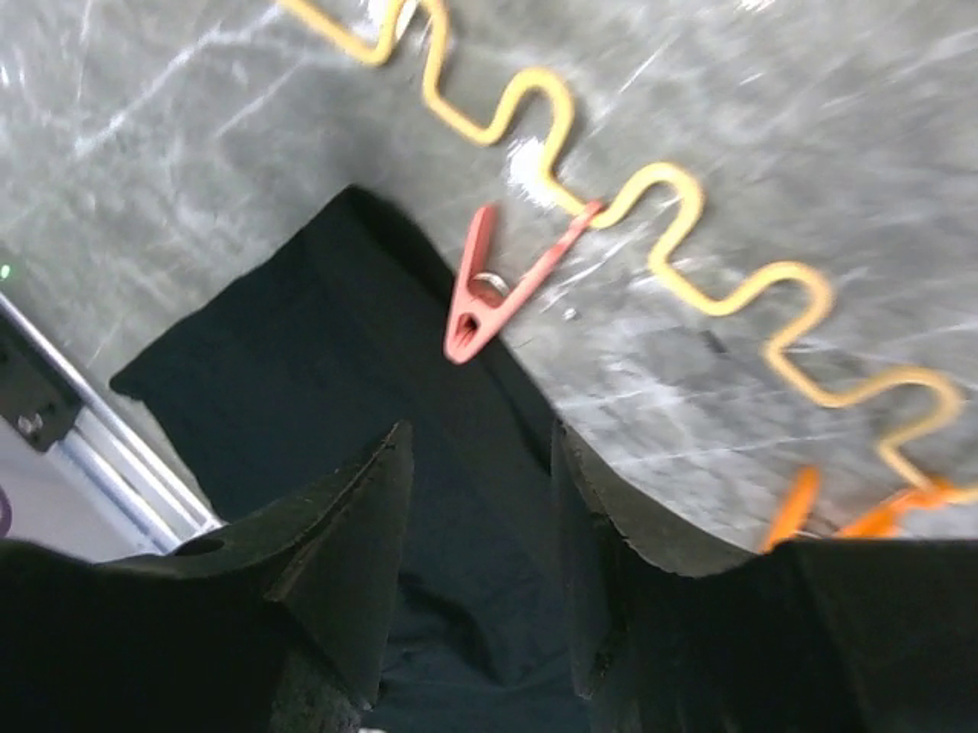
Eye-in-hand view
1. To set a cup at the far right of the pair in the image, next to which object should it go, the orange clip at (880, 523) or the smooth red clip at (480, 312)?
the orange clip
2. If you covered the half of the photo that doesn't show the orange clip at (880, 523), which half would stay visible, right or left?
right
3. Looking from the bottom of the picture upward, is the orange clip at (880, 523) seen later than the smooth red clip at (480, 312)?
no
